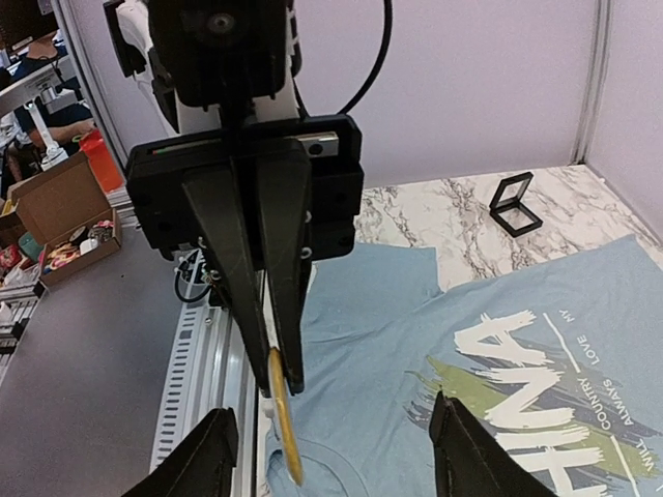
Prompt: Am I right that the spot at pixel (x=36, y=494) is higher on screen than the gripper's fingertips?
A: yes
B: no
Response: B: no

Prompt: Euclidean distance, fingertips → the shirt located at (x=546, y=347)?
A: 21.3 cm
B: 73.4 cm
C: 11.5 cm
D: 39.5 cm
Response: D: 39.5 cm

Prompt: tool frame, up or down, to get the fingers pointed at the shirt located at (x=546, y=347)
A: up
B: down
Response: B: down

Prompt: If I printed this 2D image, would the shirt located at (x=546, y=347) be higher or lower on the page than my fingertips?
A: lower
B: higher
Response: B: higher

